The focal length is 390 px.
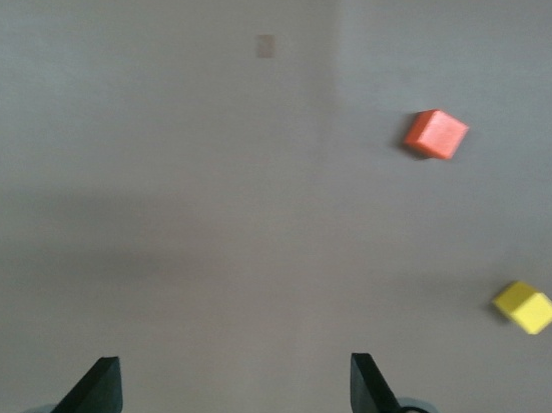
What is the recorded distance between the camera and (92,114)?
0.53 meters

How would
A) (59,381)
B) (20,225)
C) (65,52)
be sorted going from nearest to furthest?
1. (65,52)
2. (20,225)
3. (59,381)

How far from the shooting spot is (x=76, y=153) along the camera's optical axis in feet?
1.76

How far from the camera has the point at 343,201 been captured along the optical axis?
1.868ft

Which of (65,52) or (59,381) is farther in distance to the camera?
(59,381)

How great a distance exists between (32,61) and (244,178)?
1.068ft

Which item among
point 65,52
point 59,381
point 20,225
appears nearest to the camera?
point 65,52

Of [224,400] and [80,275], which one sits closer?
[80,275]

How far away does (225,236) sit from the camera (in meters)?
0.57

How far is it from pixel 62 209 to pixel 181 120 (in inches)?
8.53

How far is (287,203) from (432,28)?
308 mm

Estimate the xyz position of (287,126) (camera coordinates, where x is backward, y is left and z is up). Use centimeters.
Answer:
(-54.5, -1.5, 11.1)

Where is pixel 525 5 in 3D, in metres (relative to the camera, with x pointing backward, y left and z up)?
(-0.535, -0.334, 0.270)

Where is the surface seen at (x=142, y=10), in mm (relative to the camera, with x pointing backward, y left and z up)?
(-508, 176, 259)

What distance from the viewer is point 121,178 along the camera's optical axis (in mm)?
545

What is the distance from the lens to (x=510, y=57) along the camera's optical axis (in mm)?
546

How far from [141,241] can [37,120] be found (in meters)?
0.22

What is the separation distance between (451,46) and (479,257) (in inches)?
12.21

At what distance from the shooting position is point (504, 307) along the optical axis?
59.0 cm

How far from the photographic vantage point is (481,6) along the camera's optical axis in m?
0.53

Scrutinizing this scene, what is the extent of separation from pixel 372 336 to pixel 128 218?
41.4 centimetres

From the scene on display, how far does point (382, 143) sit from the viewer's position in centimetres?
55.8

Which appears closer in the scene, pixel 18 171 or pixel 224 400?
pixel 18 171
